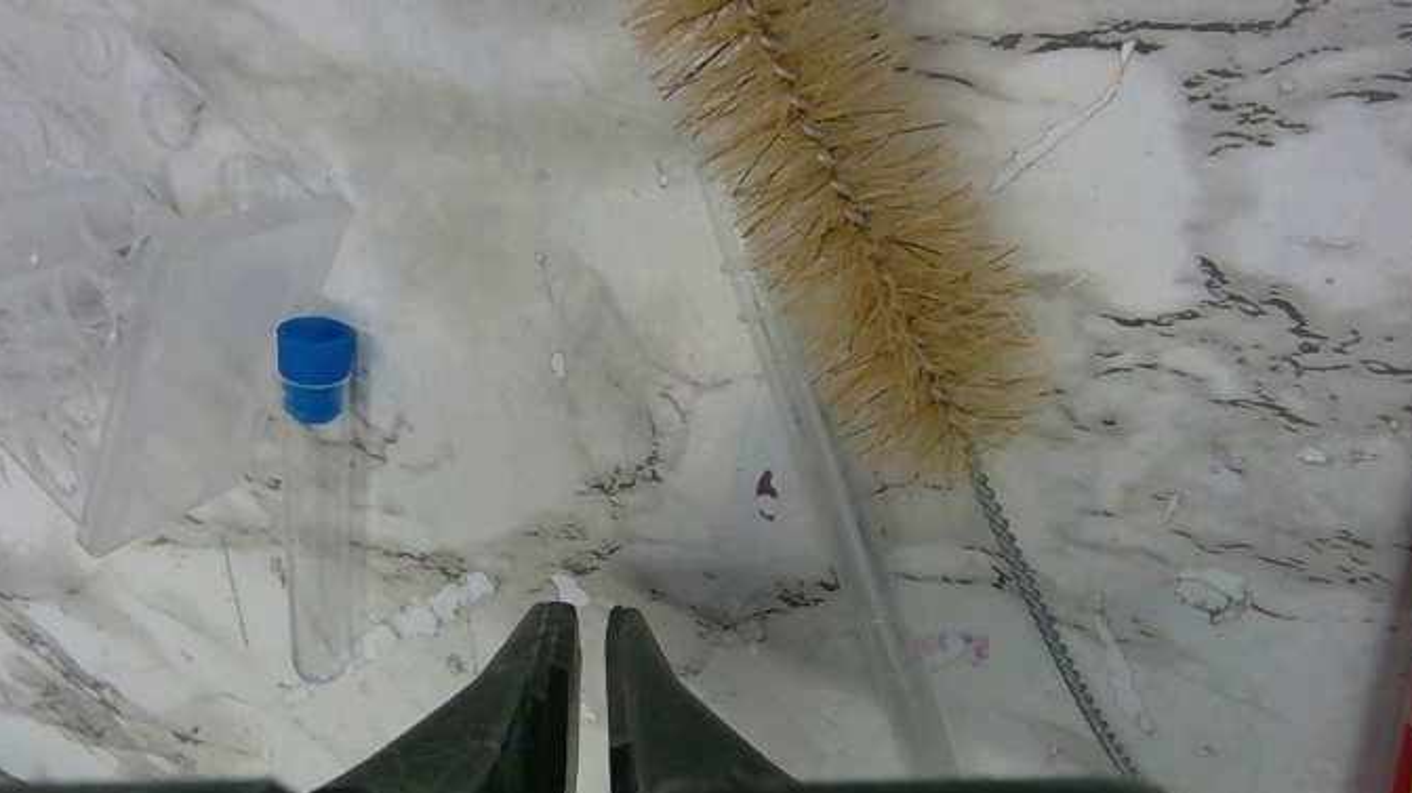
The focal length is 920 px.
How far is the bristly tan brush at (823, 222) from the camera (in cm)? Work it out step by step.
Physical span ~ 2.8 cm
Opposite edges: (752, 259), (952, 156)
Span in pixels = sqrt((952 - 752)**2 + (259 - 156)**2) = 225 px
Depth = focal length * physical span / span in pixels = 920 * 2.8 / 225 = 11.4 cm
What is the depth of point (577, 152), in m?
0.13
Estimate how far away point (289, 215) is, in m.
0.15
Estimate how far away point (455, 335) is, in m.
0.16
